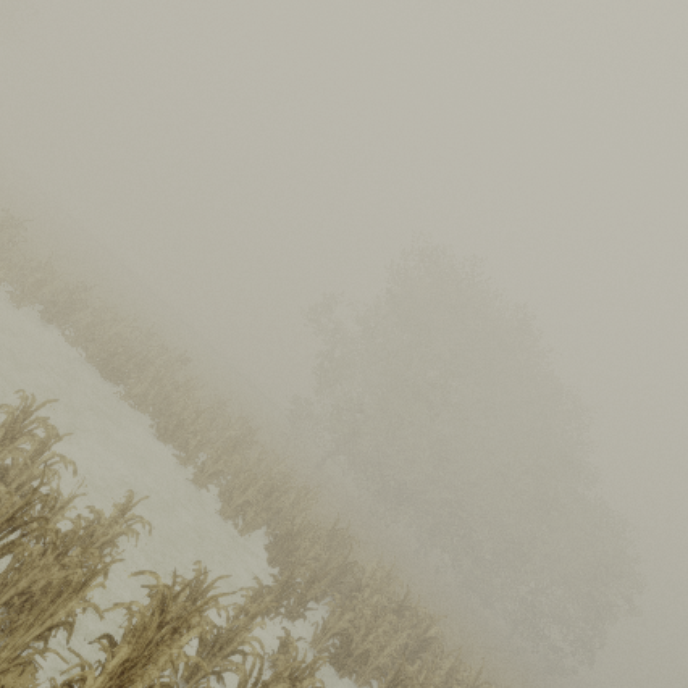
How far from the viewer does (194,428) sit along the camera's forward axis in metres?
16.6

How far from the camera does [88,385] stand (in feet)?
56.5

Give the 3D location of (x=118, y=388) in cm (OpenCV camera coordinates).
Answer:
(-769, 157, 1839)

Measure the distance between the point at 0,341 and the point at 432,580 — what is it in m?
28.7

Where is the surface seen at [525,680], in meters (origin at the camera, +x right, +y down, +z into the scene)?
(9.52, 17.49, 26.04)

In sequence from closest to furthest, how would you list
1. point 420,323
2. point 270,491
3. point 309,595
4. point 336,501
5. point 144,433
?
1. point 309,595
2. point 270,491
3. point 144,433
4. point 336,501
5. point 420,323

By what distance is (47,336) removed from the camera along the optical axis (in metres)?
17.9

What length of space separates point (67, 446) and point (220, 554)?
4.54 meters

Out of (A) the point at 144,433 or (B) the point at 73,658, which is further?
(A) the point at 144,433

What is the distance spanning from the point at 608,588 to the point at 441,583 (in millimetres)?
10959

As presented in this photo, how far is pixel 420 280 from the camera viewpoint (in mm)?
31284

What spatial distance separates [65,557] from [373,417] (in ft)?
86.4

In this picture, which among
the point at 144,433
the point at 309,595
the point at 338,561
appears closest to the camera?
the point at 309,595

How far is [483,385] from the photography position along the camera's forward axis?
34889mm

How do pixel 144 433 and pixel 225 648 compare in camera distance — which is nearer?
pixel 225 648

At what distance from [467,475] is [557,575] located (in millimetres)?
8476

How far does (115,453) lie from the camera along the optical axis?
14324 millimetres

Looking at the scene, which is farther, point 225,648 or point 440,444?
point 440,444

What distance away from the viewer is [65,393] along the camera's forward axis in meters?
15.4

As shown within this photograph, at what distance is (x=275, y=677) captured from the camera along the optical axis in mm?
6874

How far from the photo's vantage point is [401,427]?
29.4 m
